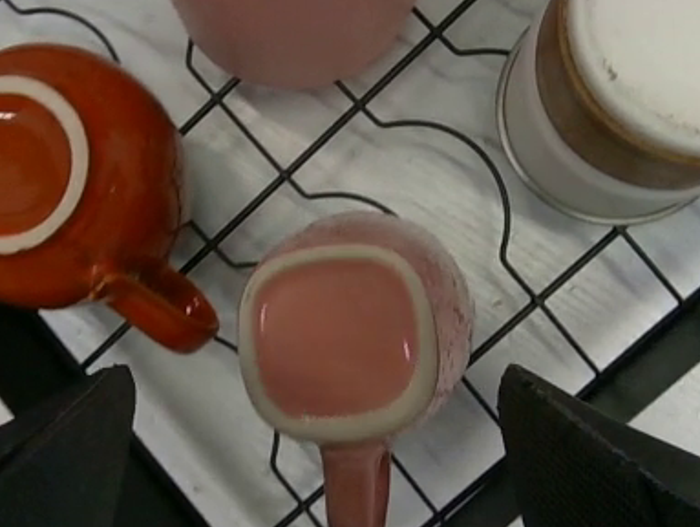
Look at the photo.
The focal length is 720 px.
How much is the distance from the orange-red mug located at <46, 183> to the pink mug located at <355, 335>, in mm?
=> 101
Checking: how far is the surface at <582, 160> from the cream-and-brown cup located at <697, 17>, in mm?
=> 45
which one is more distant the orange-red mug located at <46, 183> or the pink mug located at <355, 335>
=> orange-red mug
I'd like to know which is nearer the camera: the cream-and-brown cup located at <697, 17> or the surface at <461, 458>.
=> cream-and-brown cup located at <697, 17>
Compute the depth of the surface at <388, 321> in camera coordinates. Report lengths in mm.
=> 153
